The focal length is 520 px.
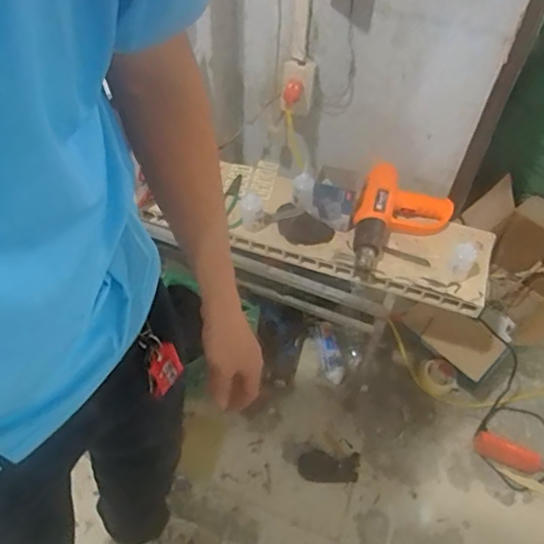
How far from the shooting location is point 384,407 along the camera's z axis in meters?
1.40

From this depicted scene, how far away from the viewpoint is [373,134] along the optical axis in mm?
1176

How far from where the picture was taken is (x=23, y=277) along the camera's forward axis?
322mm

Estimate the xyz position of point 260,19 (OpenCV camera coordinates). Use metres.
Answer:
(-0.024, -0.520, 1.066)

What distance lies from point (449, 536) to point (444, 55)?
1066mm

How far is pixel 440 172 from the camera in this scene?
1.18m

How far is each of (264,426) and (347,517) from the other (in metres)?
0.30

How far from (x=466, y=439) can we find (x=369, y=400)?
0.27 meters

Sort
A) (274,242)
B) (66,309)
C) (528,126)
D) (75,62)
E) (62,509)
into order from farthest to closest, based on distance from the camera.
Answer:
1. (528,126)
2. (274,242)
3. (62,509)
4. (66,309)
5. (75,62)

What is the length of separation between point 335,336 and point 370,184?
1.702ft

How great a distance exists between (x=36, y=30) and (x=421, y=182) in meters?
1.05

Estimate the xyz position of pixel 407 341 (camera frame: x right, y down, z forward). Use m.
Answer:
(0.394, 0.202, 1.497)

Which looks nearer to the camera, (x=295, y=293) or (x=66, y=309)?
(x=66, y=309)

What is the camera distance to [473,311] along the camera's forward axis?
1.02 meters

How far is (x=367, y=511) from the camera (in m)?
1.25

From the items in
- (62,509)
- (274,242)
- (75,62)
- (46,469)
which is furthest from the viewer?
(274,242)

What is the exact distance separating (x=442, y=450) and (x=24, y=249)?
1279 millimetres

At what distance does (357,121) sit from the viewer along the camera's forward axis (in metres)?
1.18

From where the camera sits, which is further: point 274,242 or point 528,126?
point 528,126

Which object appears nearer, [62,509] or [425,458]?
[62,509]

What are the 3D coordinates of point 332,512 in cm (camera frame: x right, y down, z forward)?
(14.8, 58.1, 125.3)

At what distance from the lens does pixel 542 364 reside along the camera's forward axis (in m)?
1.48

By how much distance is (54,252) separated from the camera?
0.33 m
